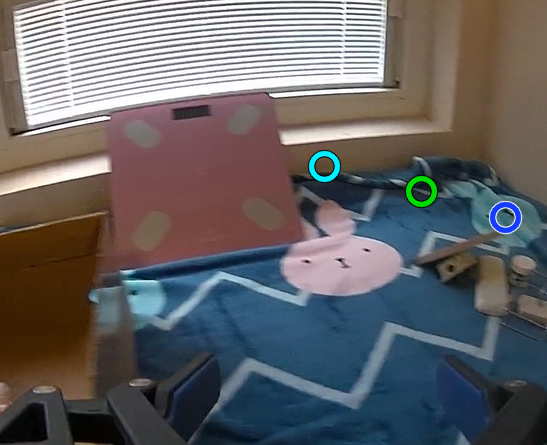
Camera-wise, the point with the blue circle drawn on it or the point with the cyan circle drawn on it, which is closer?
point with the blue circle drawn on it
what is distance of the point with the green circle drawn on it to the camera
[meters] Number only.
0.692
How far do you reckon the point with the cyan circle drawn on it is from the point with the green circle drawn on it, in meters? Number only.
0.164
